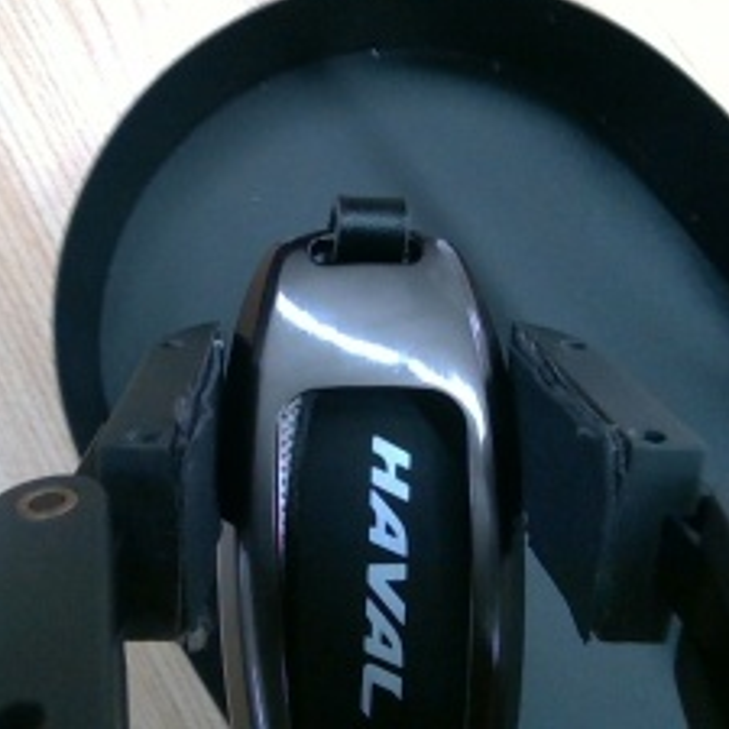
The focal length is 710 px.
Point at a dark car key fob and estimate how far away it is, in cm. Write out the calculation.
Position in the image: (370, 545)
Edge pixels: (225, 463), (513, 463)
Apparent size = 513 - 225 = 288 px
Physical size: about 3.6 cm
Distance = focal length * physical size / apparent size = 710 * 3.6 / 288 = 8.9 cm
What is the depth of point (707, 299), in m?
0.17
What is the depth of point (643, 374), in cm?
16.8
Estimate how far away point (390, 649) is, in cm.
8.3
